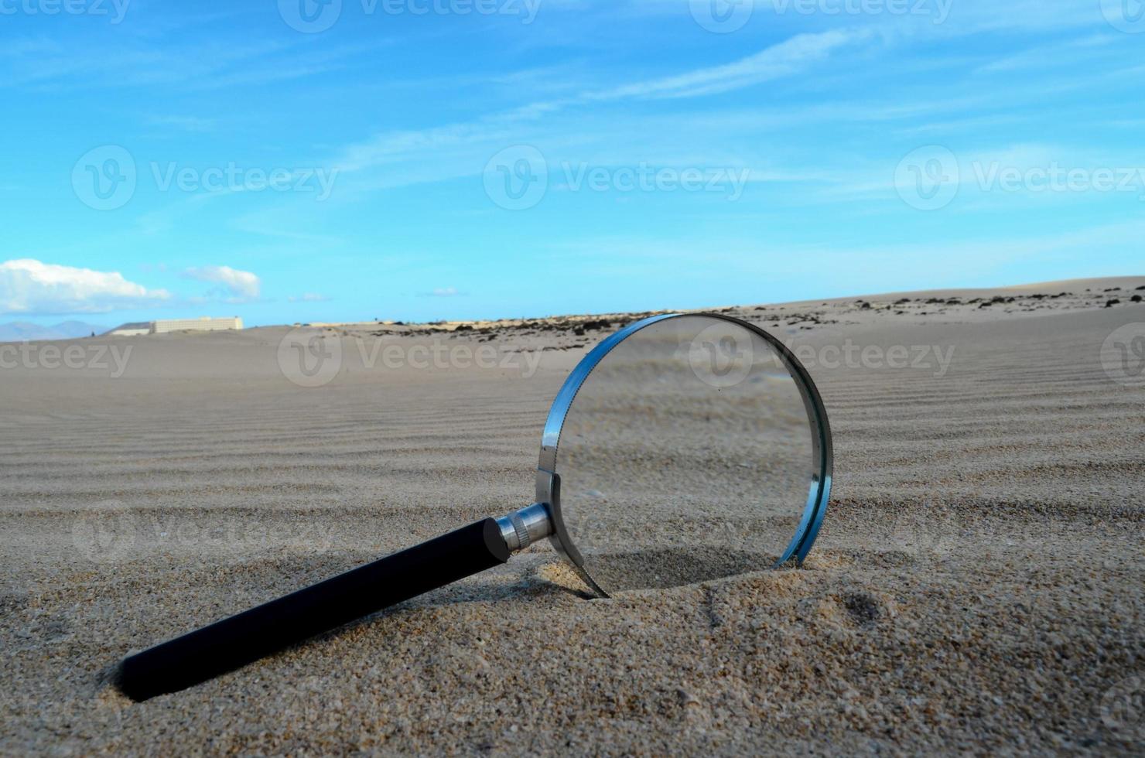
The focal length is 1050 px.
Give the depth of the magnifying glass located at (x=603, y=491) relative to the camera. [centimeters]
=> 28.8cm.
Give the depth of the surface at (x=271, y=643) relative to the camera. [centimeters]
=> 24.8cm.
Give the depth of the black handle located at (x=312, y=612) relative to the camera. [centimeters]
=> 25.0cm.
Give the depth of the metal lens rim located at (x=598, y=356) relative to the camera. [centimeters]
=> 27.1cm.
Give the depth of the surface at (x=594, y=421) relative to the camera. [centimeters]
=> 28.0cm.
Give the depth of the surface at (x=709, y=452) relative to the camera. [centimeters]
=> 29.6cm.
